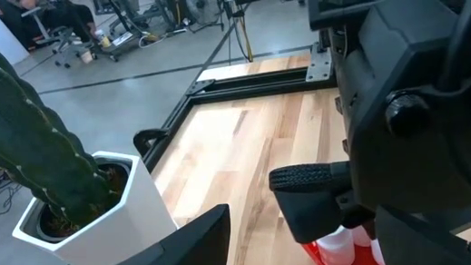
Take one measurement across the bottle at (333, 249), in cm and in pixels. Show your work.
Physical size ≈ 3.8 cm
Edges: (320, 254), (353, 244)
Size in the image = √((353 - 320)² + (254 - 244)²) = 34 px
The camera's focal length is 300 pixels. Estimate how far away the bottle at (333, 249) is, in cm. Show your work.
Depth = focal length × physical size / size in the image = 300 × 3.8 / 34 = 33.5 cm
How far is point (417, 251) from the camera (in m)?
0.080
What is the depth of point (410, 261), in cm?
8.3
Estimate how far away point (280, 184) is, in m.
0.228
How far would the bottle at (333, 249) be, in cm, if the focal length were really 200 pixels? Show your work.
Depth = focal length × physical size / size in the image = 200 × 3.8 / 34 = 22.4 cm
